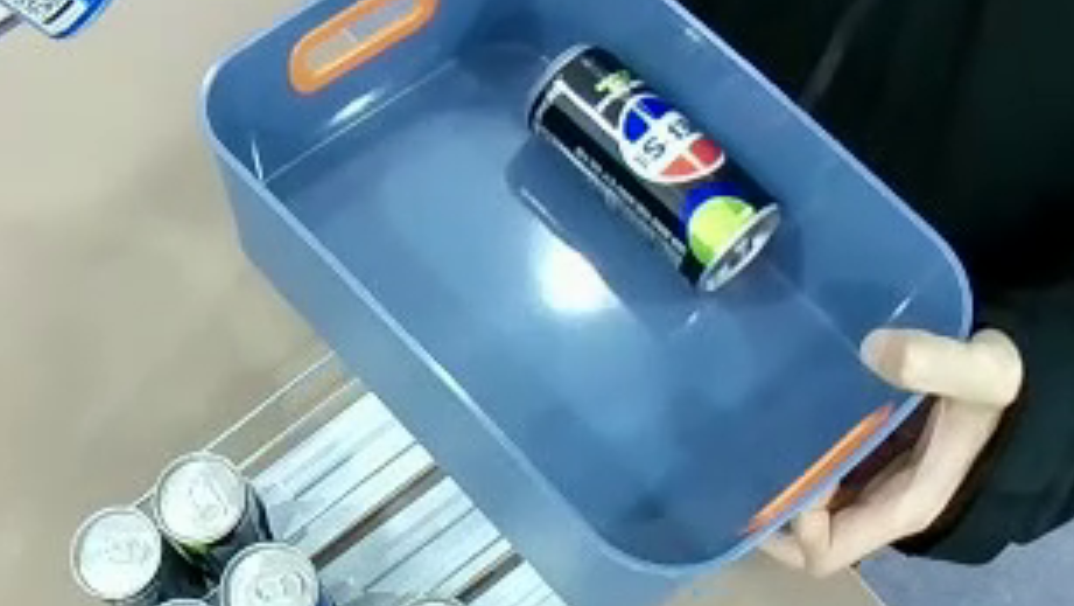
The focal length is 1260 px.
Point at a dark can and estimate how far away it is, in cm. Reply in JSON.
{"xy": [648, 159], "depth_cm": 52.0}
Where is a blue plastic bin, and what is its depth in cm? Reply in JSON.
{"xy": [634, 422], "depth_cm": 53.0}
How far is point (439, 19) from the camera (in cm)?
56.0
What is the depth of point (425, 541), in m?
0.782
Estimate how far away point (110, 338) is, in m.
0.856
